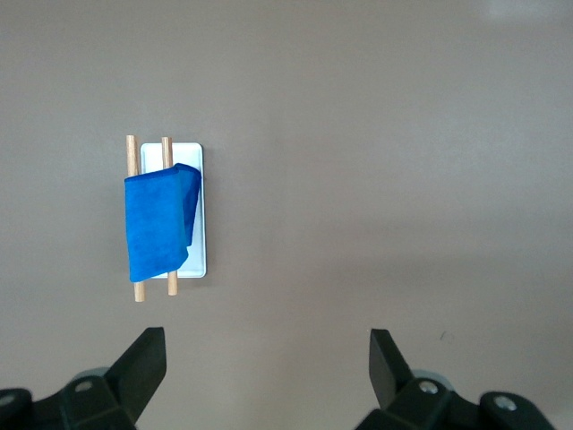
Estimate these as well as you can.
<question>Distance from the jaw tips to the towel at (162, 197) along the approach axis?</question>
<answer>approx. 34.6 cm</answer>
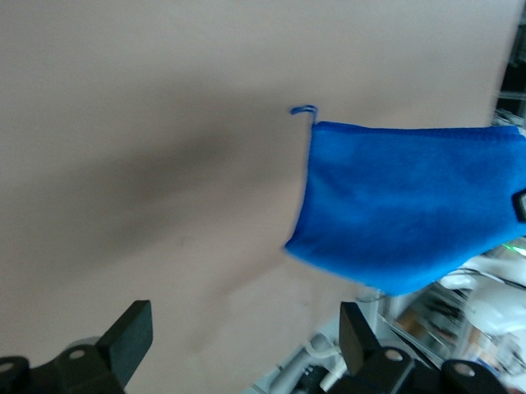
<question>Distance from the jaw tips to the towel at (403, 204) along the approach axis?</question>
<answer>approx. 19.9 cm</answer>
